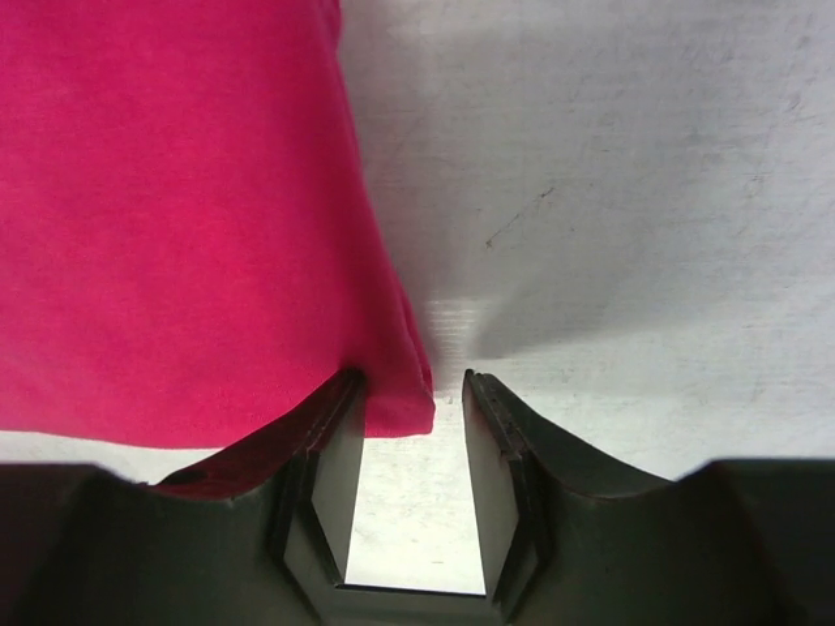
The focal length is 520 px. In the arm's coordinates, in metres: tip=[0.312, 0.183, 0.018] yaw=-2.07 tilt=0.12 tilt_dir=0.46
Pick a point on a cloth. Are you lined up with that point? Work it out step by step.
Cloth: pixel (196, 268)
Going straight down, the gripper lands at: (404, 375)
Offset right in the image ≈ -0.053 m
Offset up in the image ≈ 0.036 m
Image right, in the arm's axes = (cos(yaw), sin(yaw)) = (cos(-2.07), sin(-2.07)) = (-0.479, -0.878)
Image up, in the arm's axes = (-sin(yaw), cos(yaw)) = (0.878, -0.479)
Move = offset right × image right + offset up × image up = -0.053 × (-0.479, -0.878) + 0.036 × (0.878, -0.479) = (0.057, 0.029) m
New position = tip + move = (0.312, 0.183) + (0.057, 0.029) = (0.369, 0.212) m
Distance to move = √(0.057² + 0.029²) = 0.064 m
Lined up (within 0.02 m)? 0.064 ≥ 0.02, so no
